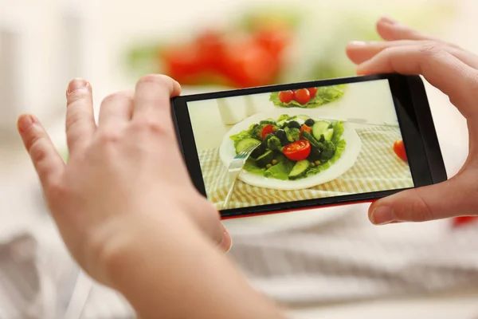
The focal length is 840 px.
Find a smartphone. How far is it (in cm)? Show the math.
Position in the image: (307, 143)
Endpoints: (181, 151), (434, 136)
Size in pixels = sqrt((434 - 181)^2 + (151 - 136)^2) = 253 px
True size: about 13.6 cm
Distance = focal length * true size / size in pixels = 840 * 13.6 / 253 = 45.2 cm
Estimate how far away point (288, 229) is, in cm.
54.8
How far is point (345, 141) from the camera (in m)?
0.45
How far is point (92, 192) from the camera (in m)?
0.35
